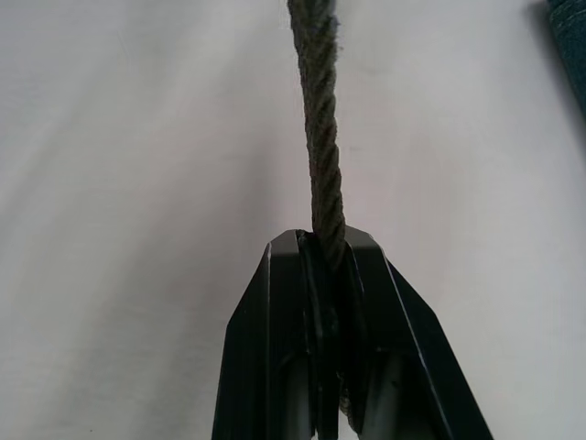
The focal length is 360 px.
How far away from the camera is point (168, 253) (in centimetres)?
15.0

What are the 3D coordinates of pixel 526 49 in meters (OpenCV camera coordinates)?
(0.130, -0.090, 0.194)

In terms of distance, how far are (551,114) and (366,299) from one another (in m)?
0.179

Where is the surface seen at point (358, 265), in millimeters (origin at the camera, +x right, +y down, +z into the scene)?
(12, 9, 66)

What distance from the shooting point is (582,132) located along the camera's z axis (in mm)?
175

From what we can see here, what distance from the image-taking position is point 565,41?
0.184 m

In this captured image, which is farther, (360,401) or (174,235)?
(174,235)

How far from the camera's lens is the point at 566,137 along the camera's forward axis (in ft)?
0.570

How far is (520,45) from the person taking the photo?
0.195m

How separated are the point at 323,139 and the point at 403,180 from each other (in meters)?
0.105

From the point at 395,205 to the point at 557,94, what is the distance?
11.1cm

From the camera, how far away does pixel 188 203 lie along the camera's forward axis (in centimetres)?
15.9

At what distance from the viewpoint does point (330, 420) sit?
65mm

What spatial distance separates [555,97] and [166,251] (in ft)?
0.677

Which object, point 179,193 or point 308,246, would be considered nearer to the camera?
point 308,246

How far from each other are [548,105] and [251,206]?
0.526 ft

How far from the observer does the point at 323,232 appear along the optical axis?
0.072m

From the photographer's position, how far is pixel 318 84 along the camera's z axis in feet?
0.220

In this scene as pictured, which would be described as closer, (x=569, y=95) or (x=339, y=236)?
(x=339, y=236)

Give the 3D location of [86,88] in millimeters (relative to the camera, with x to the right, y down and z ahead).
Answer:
(-107, -66, 186)

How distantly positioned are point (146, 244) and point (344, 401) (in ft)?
0.375
